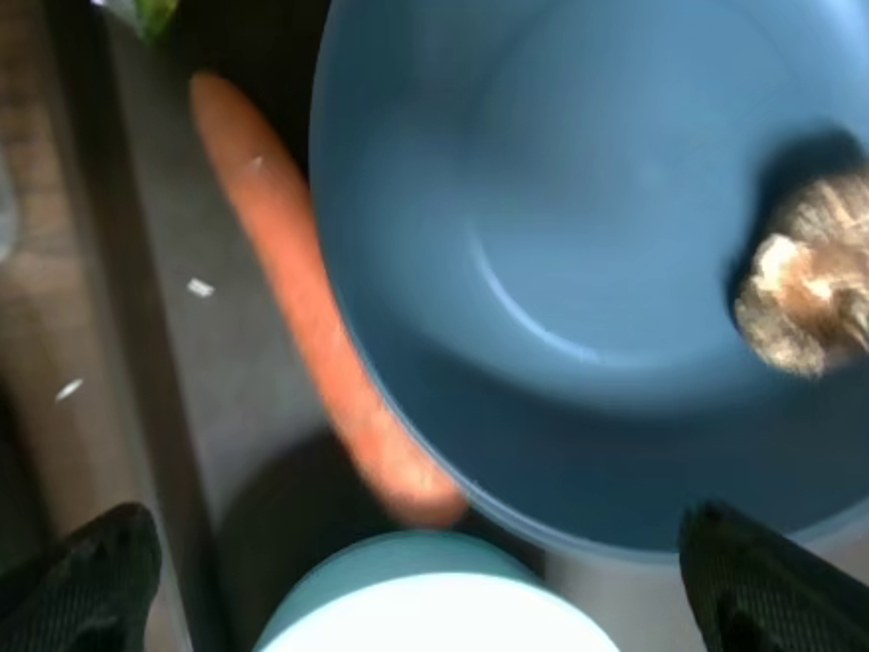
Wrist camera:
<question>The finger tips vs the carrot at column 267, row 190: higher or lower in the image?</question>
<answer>Lower.</answer>
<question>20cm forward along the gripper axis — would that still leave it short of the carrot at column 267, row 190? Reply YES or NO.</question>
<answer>NO.</answer>
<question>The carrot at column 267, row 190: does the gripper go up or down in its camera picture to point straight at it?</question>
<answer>Up.</answer>
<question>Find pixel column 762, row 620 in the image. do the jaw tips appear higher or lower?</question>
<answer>Higher.</answer>
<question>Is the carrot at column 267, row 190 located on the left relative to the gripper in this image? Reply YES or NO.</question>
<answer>YES.</answer>
